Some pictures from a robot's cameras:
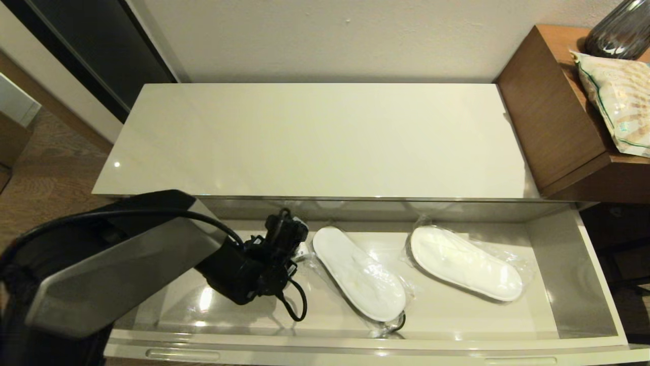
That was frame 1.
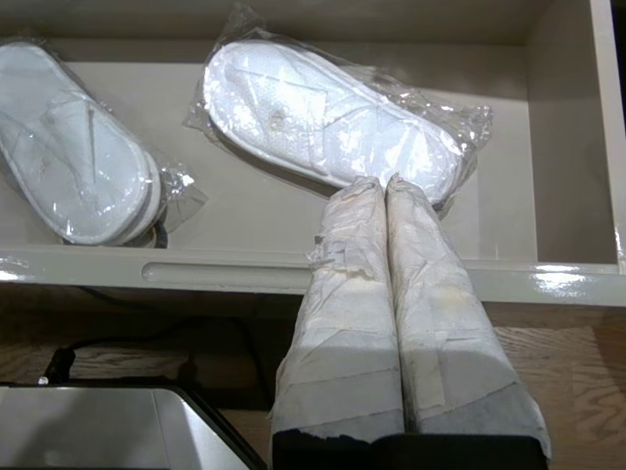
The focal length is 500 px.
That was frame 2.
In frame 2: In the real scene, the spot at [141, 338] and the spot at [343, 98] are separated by 59.3 cm, point to point.
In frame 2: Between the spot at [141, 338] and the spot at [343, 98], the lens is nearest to the spot at [343, 98].
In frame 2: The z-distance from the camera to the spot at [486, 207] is 49.8 cm.
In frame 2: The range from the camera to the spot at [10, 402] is 61.9 cm.
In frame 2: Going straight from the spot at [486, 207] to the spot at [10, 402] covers 59.5 cm.
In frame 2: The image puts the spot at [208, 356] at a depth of 86.1 cm.
